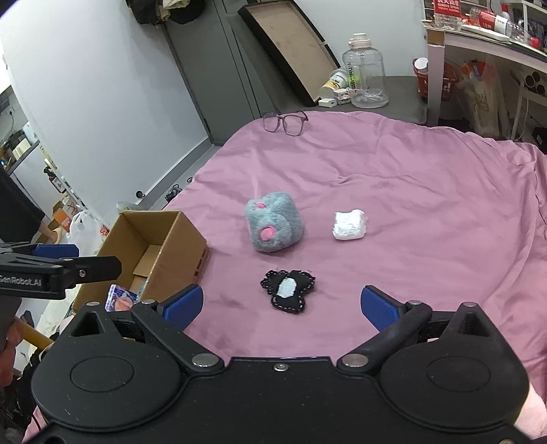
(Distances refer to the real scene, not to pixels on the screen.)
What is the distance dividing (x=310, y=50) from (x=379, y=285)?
902mm

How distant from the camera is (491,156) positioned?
13.88 inches

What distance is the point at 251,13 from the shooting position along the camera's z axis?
580mm

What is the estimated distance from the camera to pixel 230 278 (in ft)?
1.181

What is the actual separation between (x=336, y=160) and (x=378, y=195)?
12.2 centimetres

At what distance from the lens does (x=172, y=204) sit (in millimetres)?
524

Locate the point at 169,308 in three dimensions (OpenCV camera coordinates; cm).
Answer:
(-4.5, 3.4, 9.2)

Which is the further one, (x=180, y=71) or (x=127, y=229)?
(x=180, y=71)

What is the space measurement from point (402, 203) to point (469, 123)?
73.3cm

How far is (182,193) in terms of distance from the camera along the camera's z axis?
536 mm

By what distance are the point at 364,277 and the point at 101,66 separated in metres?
1.524

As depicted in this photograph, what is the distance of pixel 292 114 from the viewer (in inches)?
23.76

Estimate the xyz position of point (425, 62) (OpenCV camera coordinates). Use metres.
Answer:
(0.404, -0.456, 0.520)

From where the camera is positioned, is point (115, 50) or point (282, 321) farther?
point (115, 50)

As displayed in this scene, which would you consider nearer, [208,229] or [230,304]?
[230,304]

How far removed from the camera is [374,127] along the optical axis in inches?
19.59

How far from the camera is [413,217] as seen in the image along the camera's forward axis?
33.4cm
